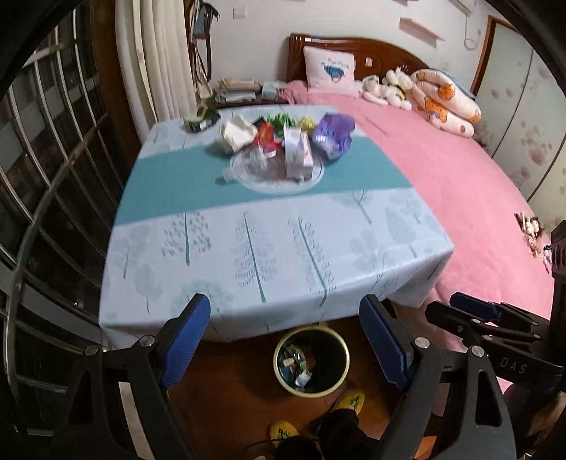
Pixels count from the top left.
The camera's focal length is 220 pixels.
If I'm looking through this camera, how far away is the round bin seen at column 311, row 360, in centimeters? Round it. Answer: About 76 centimeters
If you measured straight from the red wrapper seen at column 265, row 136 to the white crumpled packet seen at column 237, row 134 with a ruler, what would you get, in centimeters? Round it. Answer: About 6 centimeters
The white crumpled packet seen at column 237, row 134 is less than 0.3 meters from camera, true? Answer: No
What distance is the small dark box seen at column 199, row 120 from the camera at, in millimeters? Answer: About 523 millimeters
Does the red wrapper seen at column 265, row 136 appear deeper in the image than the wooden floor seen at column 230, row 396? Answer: No
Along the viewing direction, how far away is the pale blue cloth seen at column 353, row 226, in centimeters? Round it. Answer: About 36 centimeters
